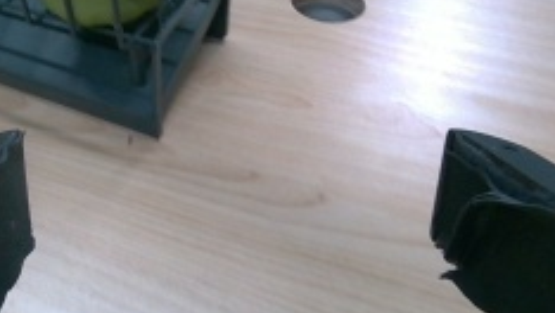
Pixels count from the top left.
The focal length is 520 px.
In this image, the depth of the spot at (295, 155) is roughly 26.4 cm.
